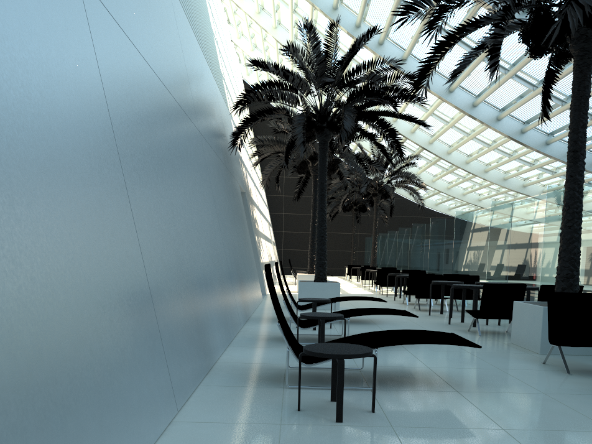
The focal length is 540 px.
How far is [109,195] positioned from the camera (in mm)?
3662

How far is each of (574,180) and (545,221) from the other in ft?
8.07

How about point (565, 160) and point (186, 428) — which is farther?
point (565, 160)

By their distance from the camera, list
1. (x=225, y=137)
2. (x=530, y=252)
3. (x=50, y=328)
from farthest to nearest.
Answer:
(x=225, y=137), (x=530, y=252), (x=50, y=328)

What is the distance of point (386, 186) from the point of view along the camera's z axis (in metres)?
25.7

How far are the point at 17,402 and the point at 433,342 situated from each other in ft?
12.5

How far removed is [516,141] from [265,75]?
19241 millimetres

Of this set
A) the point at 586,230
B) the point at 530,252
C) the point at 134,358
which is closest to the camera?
the point at 134,358

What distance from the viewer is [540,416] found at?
4133 mm

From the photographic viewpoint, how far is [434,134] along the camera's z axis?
25.6 metres

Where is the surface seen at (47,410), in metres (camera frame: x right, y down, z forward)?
(-1.02, 0.76, 2.13)

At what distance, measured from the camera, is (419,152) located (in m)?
27.9

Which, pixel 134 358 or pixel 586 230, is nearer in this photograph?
pixel 134 358

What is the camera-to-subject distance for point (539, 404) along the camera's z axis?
4.52 m

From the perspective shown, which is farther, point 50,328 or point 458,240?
point 458,240

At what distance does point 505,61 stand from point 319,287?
908 centimetres

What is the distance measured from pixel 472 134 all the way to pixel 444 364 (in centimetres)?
1747

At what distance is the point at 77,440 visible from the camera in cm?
230

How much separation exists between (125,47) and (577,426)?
495 centimetres

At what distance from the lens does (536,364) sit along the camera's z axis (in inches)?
253

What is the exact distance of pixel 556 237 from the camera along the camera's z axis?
33.0 feet

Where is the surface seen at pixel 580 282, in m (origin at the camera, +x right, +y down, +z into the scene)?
(5.03, 1.07, 9.56)

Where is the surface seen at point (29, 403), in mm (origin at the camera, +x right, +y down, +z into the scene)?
(-1035, 694, 2010)
